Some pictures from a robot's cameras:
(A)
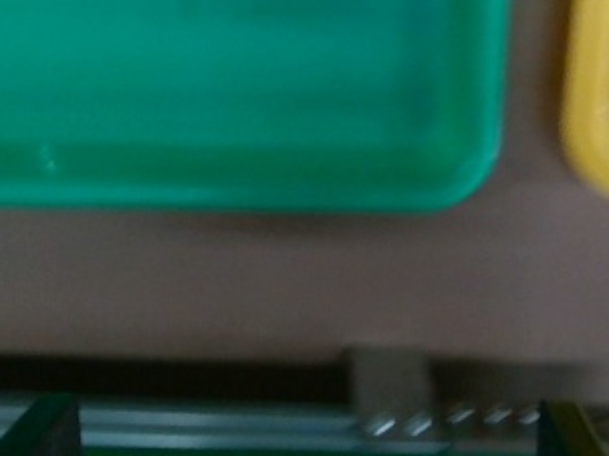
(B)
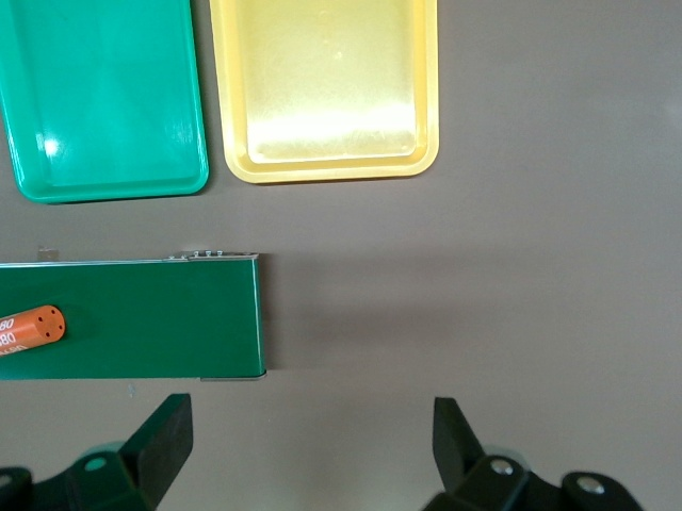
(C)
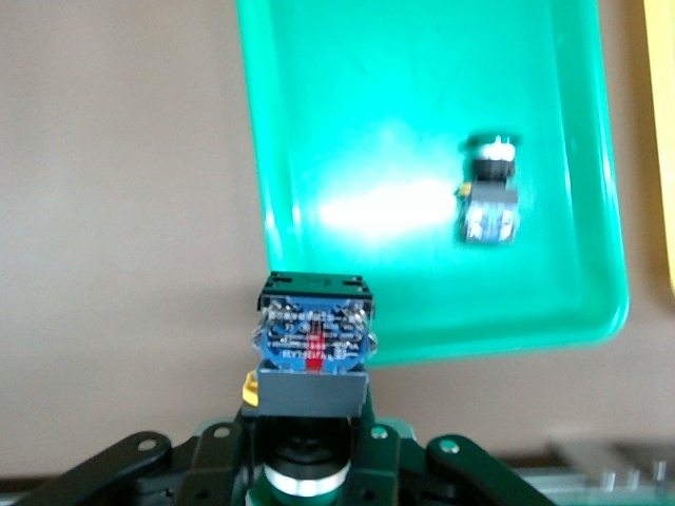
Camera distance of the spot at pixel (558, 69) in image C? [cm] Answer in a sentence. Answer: Its depth is about 30.4 cm.
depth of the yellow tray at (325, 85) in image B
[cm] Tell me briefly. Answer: Around 51.7 cm.
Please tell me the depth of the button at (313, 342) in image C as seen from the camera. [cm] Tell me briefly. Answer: Looks like 11.9 cm.
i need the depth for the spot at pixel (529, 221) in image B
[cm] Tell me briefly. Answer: Maybe 53.8 cm.
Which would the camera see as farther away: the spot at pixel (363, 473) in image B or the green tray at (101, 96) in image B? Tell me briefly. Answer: The spot at pixel (363, 473) in image B, by depth.
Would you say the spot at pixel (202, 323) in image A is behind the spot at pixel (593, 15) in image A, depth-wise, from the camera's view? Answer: Yes.
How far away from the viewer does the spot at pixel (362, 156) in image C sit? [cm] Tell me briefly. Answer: Roughly 31.9 cm from the viewpoint.
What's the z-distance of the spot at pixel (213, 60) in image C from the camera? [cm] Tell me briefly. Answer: About 32.6 cm from the camera.
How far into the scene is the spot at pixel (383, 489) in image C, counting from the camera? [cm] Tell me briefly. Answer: Around 8.8 cm.
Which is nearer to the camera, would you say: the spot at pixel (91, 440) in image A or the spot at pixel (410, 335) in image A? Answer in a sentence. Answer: The spot at pixel (91, 440) in image A is nearer the lens.
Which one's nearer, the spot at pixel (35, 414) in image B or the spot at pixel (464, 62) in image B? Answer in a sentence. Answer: The nearer one is the spot at pixel (464, 62) in image B.
